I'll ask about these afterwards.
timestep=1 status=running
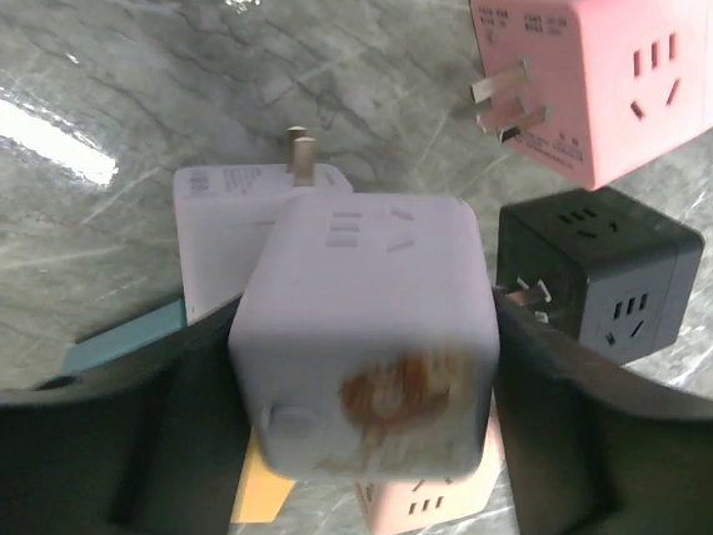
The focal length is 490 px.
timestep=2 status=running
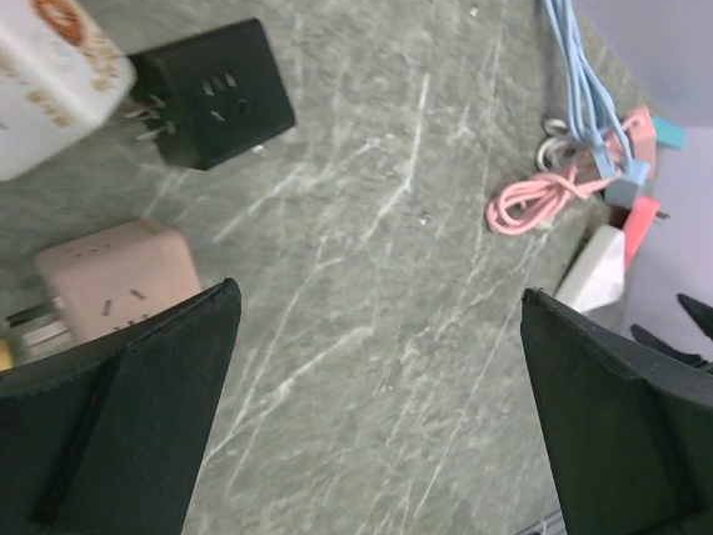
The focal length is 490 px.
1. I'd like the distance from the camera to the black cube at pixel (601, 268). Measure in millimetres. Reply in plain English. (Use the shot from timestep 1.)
177 millimetres, roughly.
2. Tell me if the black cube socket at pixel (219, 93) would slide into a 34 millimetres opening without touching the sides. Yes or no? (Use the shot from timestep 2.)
No.
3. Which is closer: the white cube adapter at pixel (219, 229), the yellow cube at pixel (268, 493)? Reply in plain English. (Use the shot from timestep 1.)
The white cube adapter is closer.
